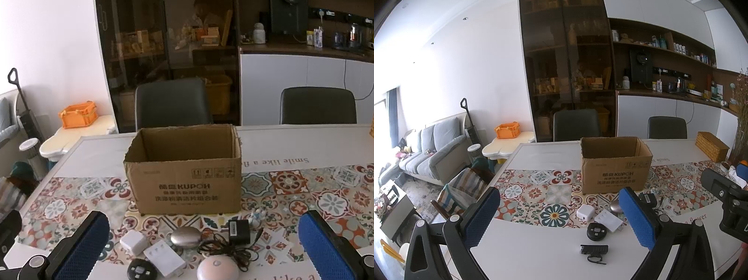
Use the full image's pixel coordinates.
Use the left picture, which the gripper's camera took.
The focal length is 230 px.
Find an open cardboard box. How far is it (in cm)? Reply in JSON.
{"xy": [187, 176], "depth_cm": 44.5}
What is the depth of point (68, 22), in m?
1.449
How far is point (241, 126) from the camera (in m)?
0.881
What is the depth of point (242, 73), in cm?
121.2
